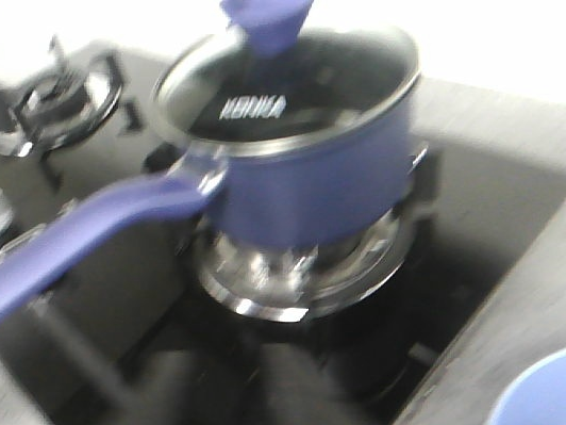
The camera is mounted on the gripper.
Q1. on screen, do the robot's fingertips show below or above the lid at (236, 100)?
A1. below

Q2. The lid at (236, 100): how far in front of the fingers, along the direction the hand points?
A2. around 22.5 cm

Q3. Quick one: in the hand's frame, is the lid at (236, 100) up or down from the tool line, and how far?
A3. 4.2 cm up

